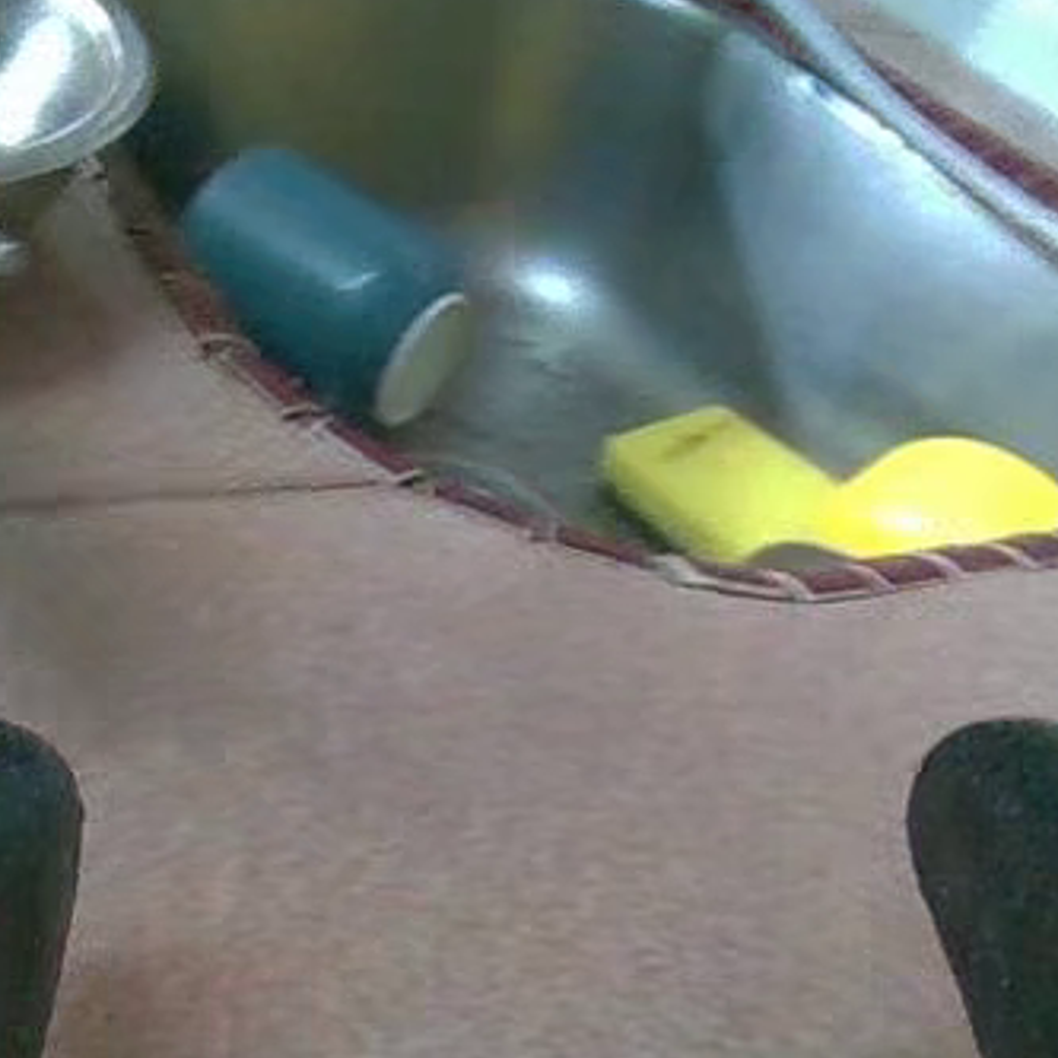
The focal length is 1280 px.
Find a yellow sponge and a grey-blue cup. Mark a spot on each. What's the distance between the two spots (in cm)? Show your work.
Yellow sponge: at (706, 474), depth ≈ 46.7 cm
Grey-blue cup: at (338, 284), depth ≈ 43.4 cm
Gap across the image ≈ 14.5 cm
Depth gap = 46.7 - 43.4 = 3.3 cm
Distance = √(gap across the image² + depth gap²) = √(14.5² + 3.3²) = 14.9 cm
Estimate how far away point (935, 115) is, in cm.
44.0
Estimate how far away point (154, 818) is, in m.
0.13
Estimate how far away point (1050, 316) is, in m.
0.40
